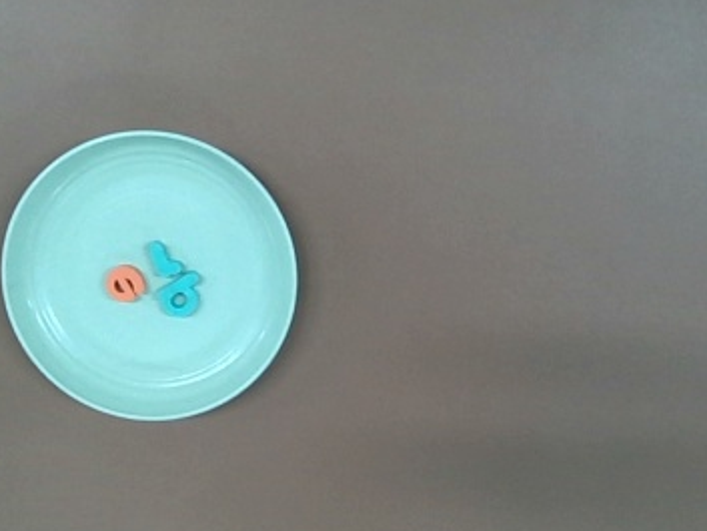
**Question:** I'd like to know the width of the smooth round green plate. Tell me briefly.
**Answer:** The smooth round green plate: about 197 mm.

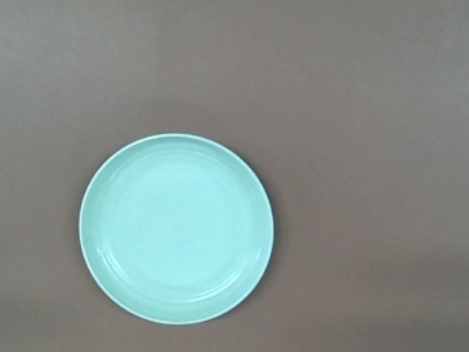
**Question:** I'd like to know the width of the blue plate at pixel (176, 226). Tell me briefly.
**Answer:** The blue plate at pixel (176, 226): about 197 mm.

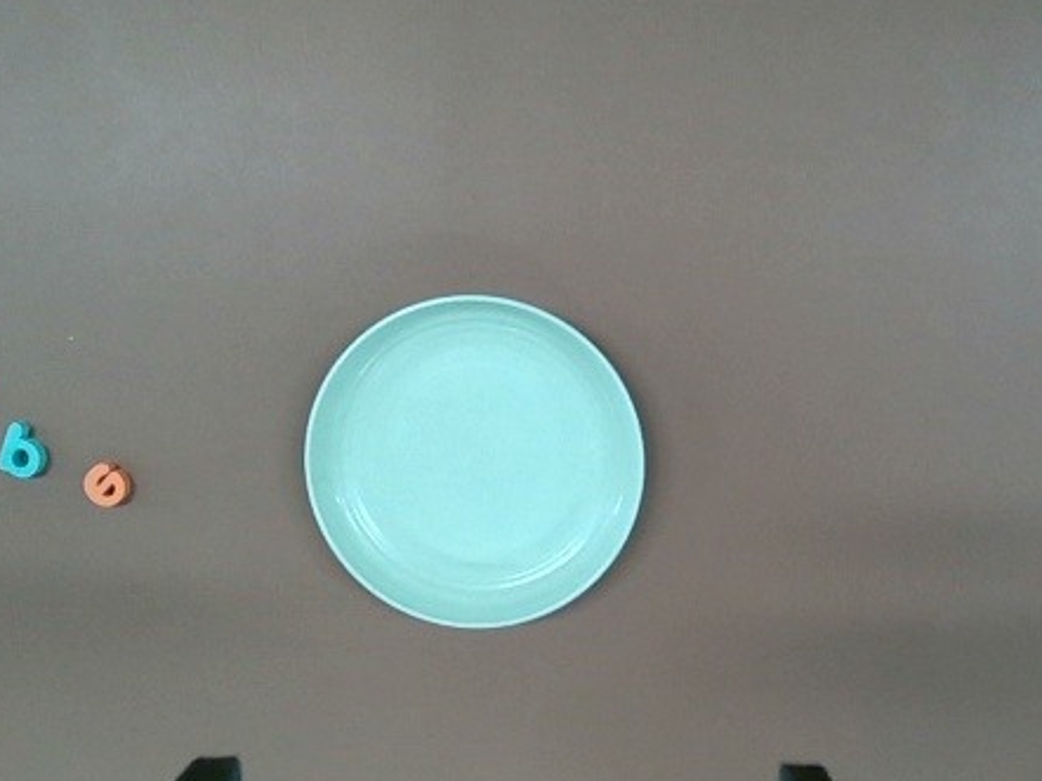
**Question:** I'd like to know the width of the green plate at pixel (475, 458). Tell me briefly.
**Answer:** The green plate at pixel (475, 458): about 198 mm.

